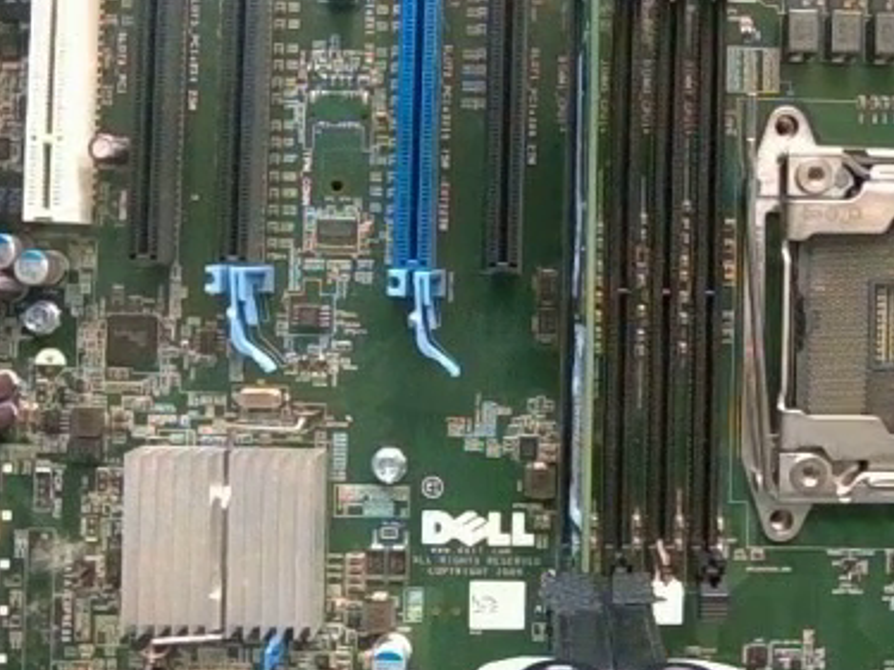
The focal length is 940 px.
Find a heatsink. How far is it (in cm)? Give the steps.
Position in the image: (225, 528)
Opposite edges: (122, 538), (322, 543)
Size in pixels = √((322 - 122)² + (543 - 538)²) = 200 px
Actual size ≈ 4.4 cm
Depth = focal length · actual size / size in pixels = 940 · 4.4 / 200 = 20.7 cm
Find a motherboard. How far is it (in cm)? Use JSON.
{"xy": [675, 141], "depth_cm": 22.5}
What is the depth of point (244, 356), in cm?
22.3
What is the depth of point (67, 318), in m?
0.223
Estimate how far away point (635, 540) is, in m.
0.221
